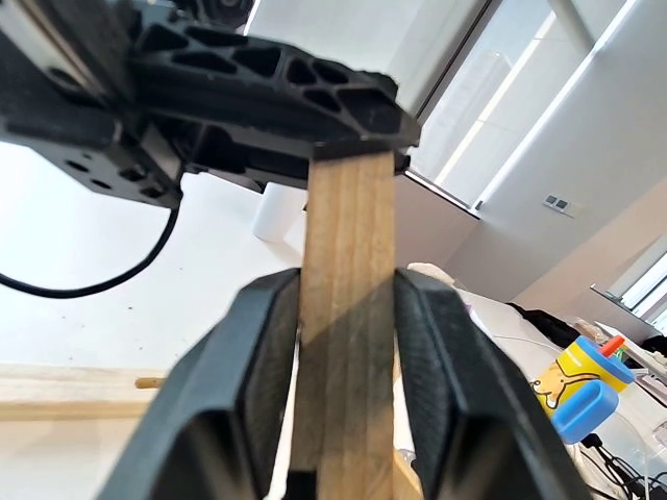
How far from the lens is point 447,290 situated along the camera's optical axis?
76mm

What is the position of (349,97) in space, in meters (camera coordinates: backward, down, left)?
(-0.094, -0.050, -0.003)

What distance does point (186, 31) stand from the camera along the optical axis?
0.089 m

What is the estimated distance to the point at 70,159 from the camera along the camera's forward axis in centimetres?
8.8

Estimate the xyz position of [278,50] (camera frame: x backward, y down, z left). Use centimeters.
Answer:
(-8.6, -5.8, 1.6)

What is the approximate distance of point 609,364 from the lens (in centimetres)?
42.6

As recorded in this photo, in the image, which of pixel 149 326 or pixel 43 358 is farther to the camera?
pixel 149 326

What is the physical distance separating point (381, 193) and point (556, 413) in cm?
51.4

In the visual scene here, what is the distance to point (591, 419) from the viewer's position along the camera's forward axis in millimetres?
395

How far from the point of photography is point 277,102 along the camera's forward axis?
86 millimetres

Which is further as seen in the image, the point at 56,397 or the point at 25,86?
the point at 56,397

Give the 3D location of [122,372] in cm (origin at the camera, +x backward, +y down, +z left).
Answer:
(-25.4, 8.6, 17.4)

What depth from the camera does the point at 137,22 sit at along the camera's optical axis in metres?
0.088

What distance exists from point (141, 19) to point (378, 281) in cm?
10.1

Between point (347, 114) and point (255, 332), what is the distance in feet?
0.222

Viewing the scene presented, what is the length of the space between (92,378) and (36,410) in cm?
3.5

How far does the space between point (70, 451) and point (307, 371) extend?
0.229 metres

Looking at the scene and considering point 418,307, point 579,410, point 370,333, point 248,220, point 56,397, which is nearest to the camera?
point 418,307

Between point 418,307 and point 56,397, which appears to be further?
point 56,397

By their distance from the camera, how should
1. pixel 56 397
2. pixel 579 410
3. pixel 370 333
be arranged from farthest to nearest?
1. pixel 579 410
2. pixel 56 397
3. pixel 370 333

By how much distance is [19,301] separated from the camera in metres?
0.272

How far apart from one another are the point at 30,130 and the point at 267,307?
7.9 centimetres

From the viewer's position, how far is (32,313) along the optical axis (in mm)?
272
